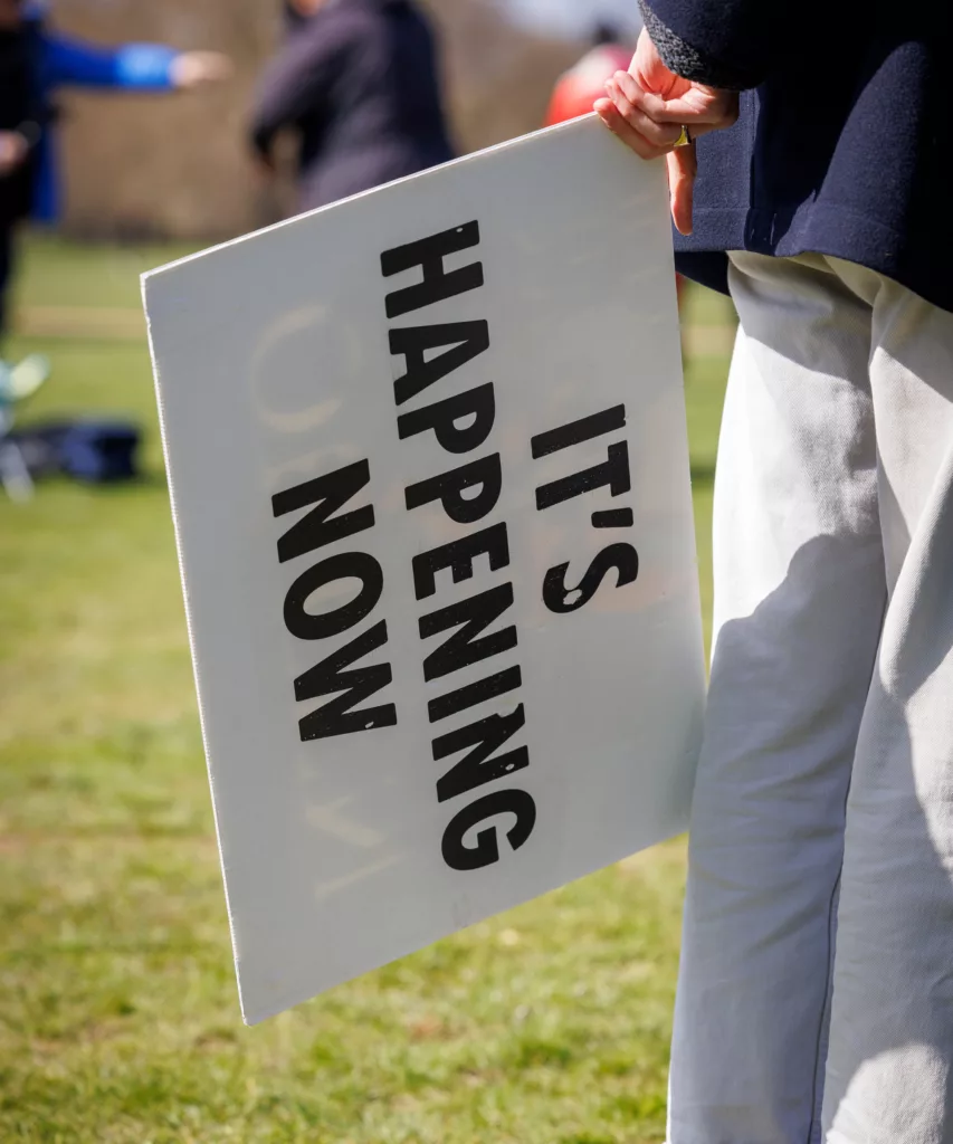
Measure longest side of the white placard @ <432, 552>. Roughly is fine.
2 ft
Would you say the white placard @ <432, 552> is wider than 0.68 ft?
yes
